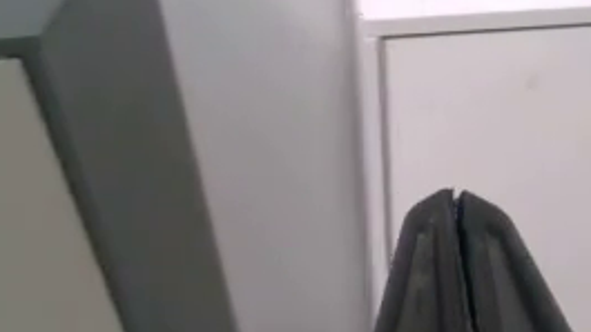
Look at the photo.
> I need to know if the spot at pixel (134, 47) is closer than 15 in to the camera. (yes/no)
No
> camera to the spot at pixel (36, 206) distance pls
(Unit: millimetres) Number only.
482
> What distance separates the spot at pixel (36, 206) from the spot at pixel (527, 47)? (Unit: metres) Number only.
0.315
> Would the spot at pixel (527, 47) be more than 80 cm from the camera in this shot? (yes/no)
No
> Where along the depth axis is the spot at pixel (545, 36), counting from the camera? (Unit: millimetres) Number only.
415
